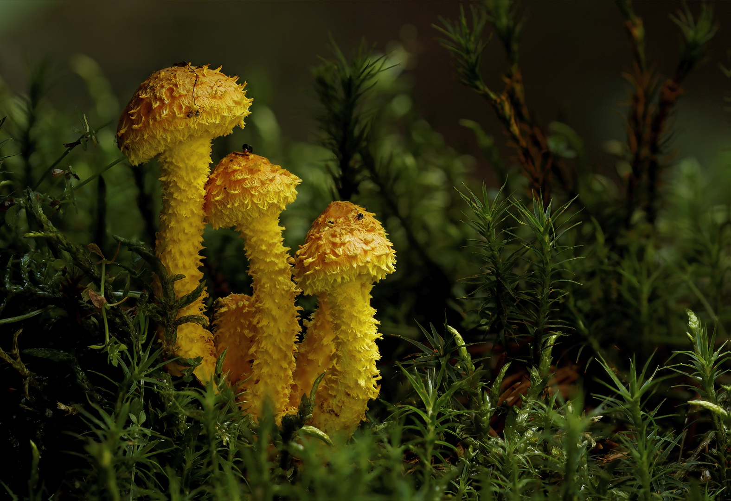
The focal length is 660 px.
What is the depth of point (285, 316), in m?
0.128
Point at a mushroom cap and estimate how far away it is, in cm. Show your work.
Location: (180, 110)
Edges: (117, 134), (246, 84)
Span in pixels = √((246 - 117)² + (134 - 84)²) = 138 px
Actual span ≈ 2.4 cm
Depth = focal length × actual span / span in pixels = 660 × 2.4 / 138 = 11.5 cm
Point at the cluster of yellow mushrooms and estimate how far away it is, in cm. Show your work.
Location: (254, 212)
Edges: (155, 74), (356, 426)
Span in pixels = √((356 - 155)² + (426 - 74)²) = 405 px
Actual span ≈ 7.5 cm
Depth = focal length × actual span / span in pixels = 660 × 7.5 / 405 = 12.2 cm
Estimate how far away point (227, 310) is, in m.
0.136
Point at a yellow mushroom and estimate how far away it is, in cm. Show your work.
Location: (182, 172)
Edges: (178, 65), (200, 379)
Span in pixels = √((200 - 178)² + (379 - 65)²) = 315 px
Actual span ≈ 5.8 cm
Depth = focal length × actual span / span in pixels = 660 × 5.8 / 315 = 12.2 cm
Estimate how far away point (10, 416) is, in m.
0.119
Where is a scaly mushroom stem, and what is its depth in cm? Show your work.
Location: (186, 238)
Edges: (181, 144), (203, 381)
Span in pixels = √((203 - 181)² + (381 - 144)²) = 238 px
Actual span ≈ 4.6 cm
Depth = focal length × actual span / span in pixels = 660 × 4.6 / 238 = 12.8 cm
